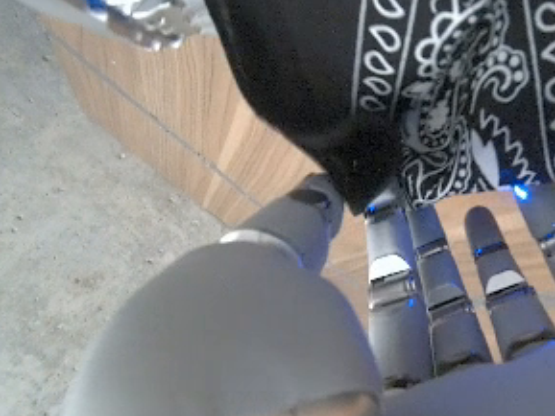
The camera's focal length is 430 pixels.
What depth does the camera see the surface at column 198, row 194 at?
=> 0.704 m
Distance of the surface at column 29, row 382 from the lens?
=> 0.669 m
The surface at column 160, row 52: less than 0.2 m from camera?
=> no
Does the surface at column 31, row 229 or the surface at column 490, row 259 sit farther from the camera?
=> the surface at column 31, row 229
